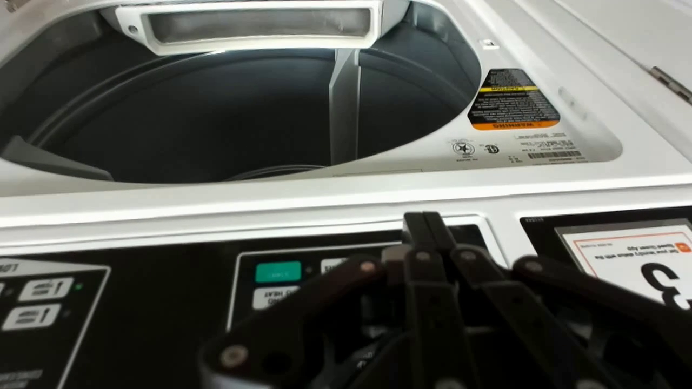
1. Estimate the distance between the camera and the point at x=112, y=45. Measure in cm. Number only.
63.2
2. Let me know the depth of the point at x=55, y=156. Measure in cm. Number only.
54.8
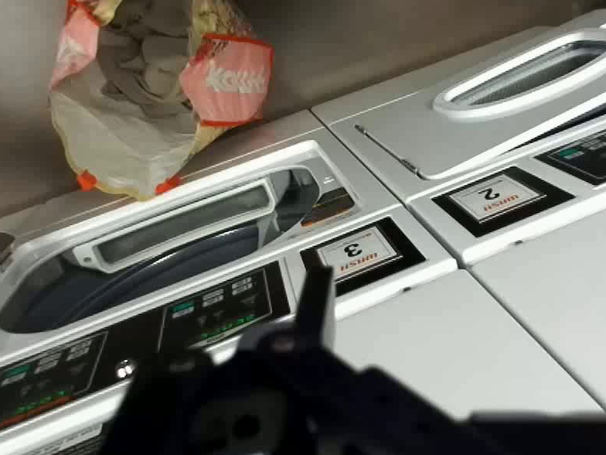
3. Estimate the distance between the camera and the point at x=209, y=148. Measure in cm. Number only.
142.8
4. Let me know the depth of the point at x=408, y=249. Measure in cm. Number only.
61.1
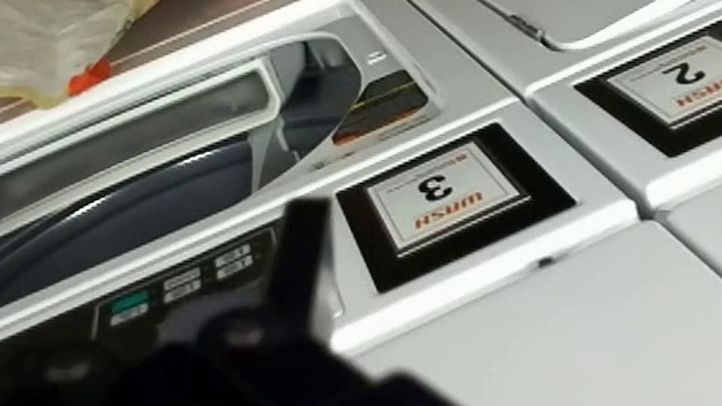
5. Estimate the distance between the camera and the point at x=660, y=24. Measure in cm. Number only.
70.8
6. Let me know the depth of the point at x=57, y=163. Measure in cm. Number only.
119.1
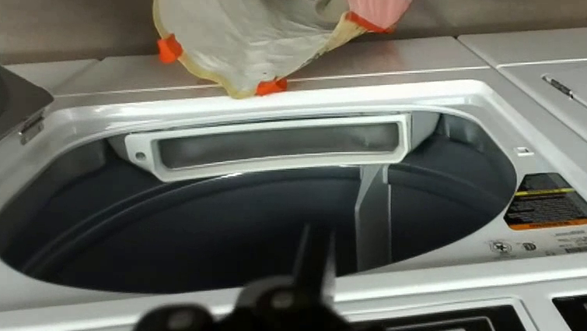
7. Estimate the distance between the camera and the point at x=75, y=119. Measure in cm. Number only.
84.0
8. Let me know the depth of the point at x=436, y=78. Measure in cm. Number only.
85.7
